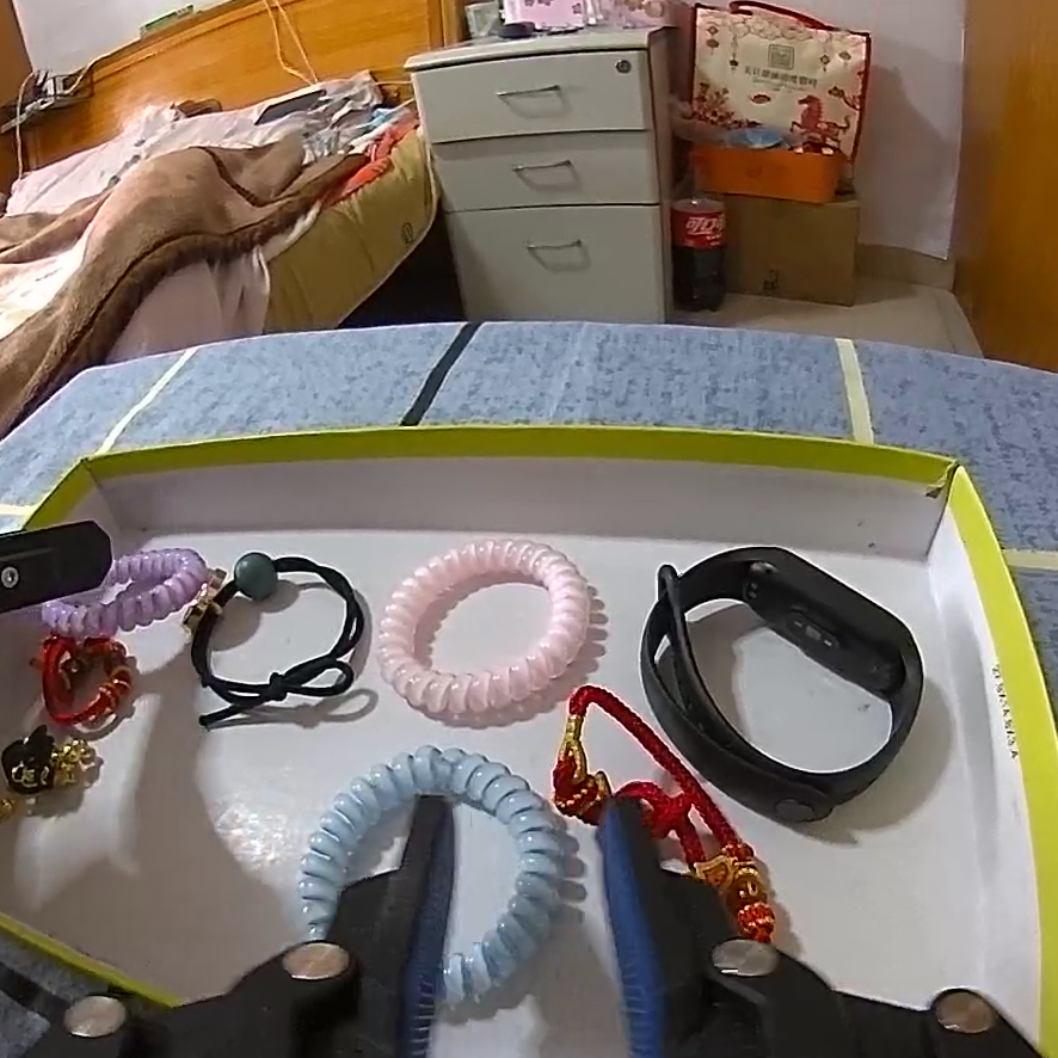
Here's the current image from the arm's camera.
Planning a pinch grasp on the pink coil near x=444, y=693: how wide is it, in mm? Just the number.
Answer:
53
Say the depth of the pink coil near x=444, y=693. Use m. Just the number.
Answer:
0.165
